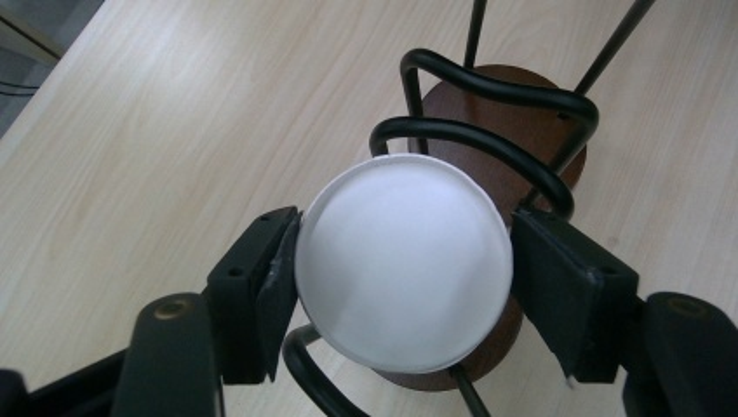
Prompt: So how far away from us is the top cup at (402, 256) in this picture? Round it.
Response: Somewhere near 0.08 metres.

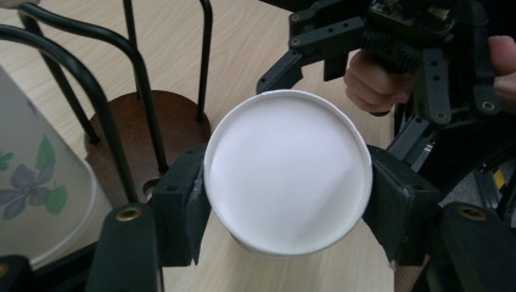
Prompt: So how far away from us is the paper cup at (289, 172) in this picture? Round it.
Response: Somewhere near 0.08 metres.

